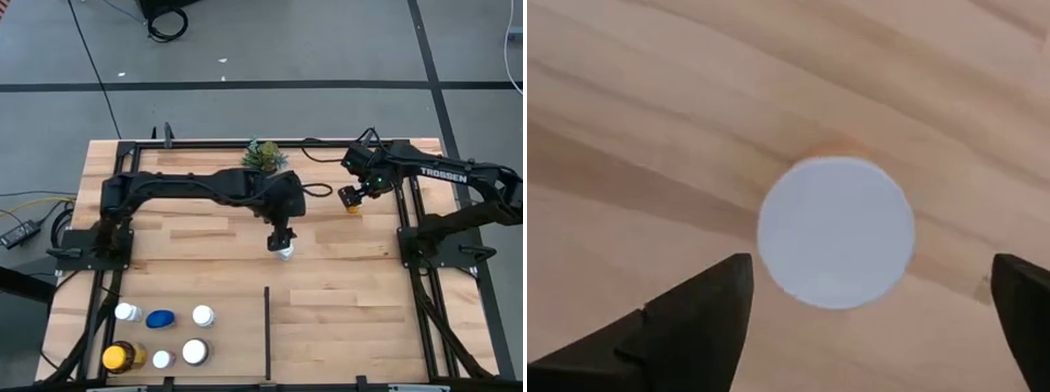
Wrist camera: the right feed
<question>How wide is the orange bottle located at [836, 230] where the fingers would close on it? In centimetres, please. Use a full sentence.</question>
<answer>A gripper closing on the orange bottle located at [836, 230] needs an opening of about 4.5 centimetres.</answer>
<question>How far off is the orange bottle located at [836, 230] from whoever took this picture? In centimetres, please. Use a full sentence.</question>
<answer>The camera depth at the orange bottle located at [836, 230] is 12.5 centimetres.</answer>
